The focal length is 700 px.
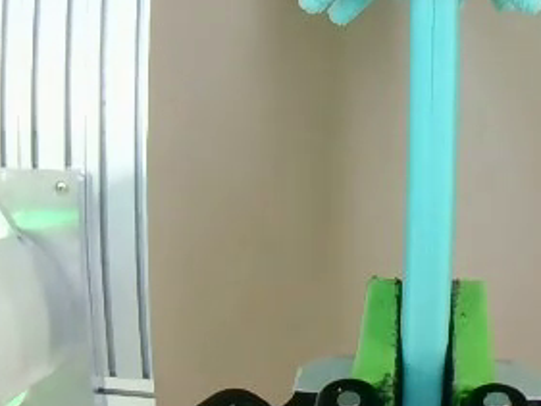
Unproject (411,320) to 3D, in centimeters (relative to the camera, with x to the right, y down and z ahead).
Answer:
(2.8, 2.4, 13.9)

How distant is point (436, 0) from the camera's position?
0.133 metres

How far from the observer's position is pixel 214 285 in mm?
425

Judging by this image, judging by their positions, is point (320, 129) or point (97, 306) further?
point (97, 306)

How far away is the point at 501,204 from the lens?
1.265ft

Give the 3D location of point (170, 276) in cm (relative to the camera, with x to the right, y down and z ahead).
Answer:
(-6.2, 4.5, 42.9)

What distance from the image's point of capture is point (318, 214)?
0.407 meters

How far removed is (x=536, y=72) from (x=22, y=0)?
41.9 centimetres

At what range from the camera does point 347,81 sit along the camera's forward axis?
1.285 feet

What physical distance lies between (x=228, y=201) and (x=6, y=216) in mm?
264

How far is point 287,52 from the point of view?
15.58 inches

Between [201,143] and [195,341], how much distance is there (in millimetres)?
123

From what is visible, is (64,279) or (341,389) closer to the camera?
(341,389)

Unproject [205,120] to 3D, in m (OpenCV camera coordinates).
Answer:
(-0.039, -0.048, 0.411)

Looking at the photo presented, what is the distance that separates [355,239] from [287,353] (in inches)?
3.23

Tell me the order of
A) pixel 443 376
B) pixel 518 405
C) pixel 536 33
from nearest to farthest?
pixel 518 405
pixel 443 376
pixel 536 33

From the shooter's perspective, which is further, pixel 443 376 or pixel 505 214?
pixel 505 214

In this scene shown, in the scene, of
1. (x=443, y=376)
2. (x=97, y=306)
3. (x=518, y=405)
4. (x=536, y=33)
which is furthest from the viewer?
(x=97, y=306)

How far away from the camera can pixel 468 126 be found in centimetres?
38.2

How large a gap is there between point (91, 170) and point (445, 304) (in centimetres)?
46.5

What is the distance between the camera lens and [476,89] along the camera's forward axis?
1.242 ft

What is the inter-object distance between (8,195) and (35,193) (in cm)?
2.9

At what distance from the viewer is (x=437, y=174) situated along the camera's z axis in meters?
0.135
